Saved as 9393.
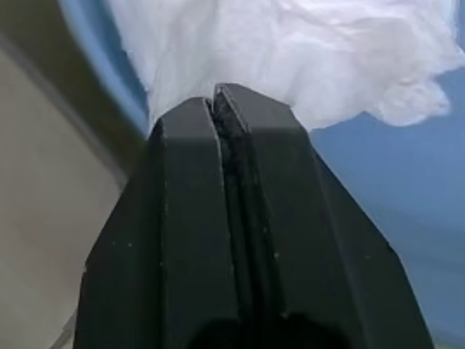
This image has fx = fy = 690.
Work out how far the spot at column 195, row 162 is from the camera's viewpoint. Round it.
7 centimetres or so.

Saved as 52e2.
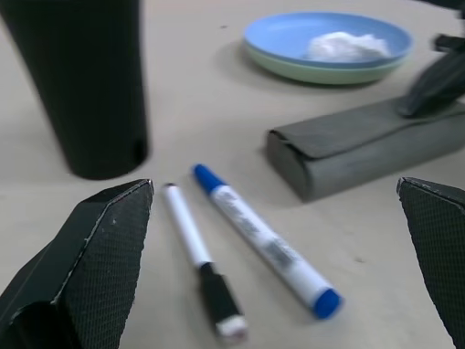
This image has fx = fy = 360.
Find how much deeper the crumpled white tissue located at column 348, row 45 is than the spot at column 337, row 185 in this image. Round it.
12 centimetres farther.

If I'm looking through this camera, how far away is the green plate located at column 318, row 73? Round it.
35 centimetres or so.

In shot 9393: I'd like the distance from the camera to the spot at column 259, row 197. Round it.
Approximately 7 centimetres.

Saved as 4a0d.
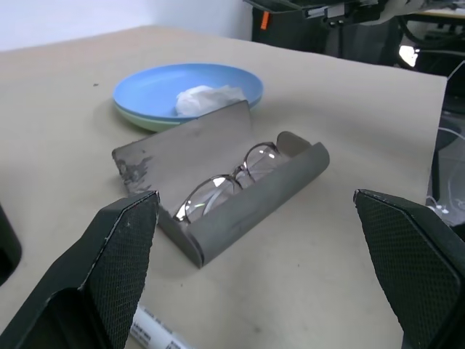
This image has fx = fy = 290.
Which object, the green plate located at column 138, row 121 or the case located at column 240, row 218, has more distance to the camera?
The green plate.

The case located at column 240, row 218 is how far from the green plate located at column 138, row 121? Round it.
Looks like 19 centimetres.

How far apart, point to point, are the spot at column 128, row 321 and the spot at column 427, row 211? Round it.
~8 centimetres

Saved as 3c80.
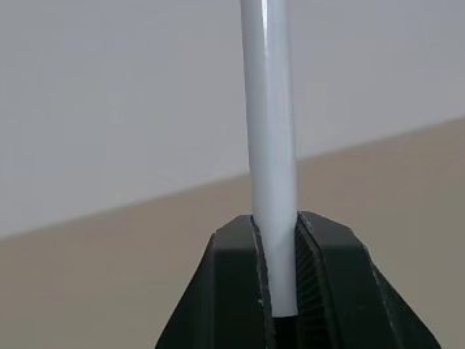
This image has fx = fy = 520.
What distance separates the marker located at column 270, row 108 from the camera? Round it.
Maybe 9 centimetres.

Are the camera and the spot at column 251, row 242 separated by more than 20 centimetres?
no

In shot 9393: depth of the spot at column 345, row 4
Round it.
The spot at column 345, row 4 sits about 11 centimetres away.

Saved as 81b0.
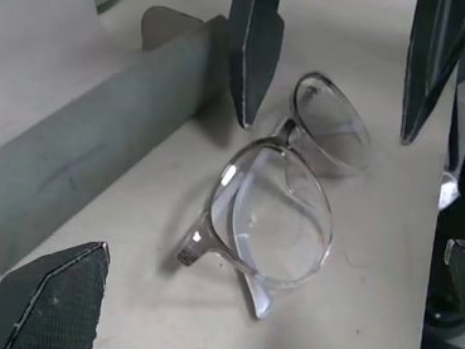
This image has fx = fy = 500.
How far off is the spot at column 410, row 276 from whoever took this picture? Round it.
I'd say 16 centimetres.

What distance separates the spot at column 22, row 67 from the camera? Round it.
23 centimetres, roughly.

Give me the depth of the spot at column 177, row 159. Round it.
Somewhere near 20 centimetres.

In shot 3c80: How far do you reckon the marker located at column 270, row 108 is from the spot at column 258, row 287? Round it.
4 centimetres or so.

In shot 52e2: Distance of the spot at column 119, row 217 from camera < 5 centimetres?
no

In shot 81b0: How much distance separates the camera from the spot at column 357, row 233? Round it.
It's about 18 centimetres away.

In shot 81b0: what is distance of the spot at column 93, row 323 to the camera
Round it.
9 centimetres, roughly.

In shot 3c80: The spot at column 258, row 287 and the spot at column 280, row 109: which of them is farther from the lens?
It would be the spot at column 280, row 109.

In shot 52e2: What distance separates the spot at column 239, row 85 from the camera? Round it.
Its depth is about 37 centimetres.

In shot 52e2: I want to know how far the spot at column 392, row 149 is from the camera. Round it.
Its depth is about 24 centimetres.

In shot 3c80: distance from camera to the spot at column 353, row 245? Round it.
Roughly 8 centimetres.

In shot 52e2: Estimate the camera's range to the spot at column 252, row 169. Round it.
26 centimetres.

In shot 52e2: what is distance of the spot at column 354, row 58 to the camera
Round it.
That's 34 centimetres.

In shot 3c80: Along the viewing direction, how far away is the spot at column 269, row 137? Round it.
The camera is 9 centimetres from the spot at column 269, row 137.

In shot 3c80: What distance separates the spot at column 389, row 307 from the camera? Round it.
7 centimetres.

